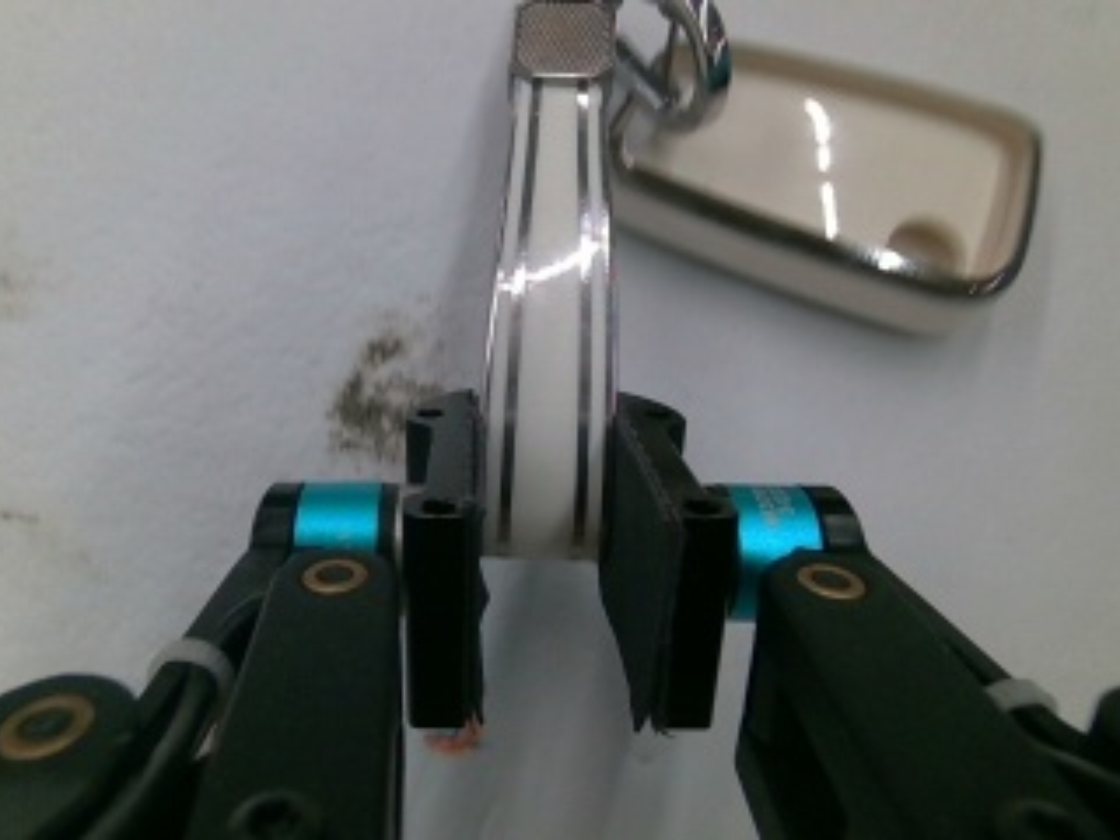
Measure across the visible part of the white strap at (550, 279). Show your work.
Real size ≈ 1.6 cm
Edge pixels: (496, 279), (615, 280)
Size in pixels = √((615 - 496)² + (280 - 279)²) = 119 px
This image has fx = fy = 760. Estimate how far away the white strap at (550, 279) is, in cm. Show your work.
Depth = focal length × real size / size in pixels = 760 × 1.6 / 119 = 10.2 cm
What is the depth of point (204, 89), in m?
0.146
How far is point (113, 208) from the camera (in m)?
0.141
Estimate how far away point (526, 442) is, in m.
0.090
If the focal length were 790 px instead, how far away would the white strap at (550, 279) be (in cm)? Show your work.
Depth = focal length × real size / size in pixels = 790 × 1.6 / 119 = 10.6 cm
